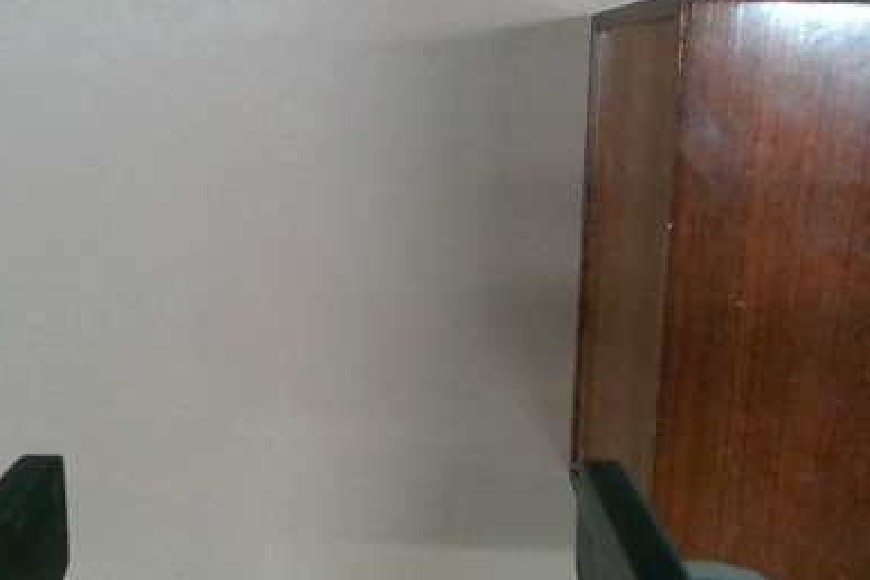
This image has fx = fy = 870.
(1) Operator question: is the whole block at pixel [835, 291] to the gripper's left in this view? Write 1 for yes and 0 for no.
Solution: 0
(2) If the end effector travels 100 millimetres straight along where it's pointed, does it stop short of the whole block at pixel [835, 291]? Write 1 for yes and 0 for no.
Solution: 1
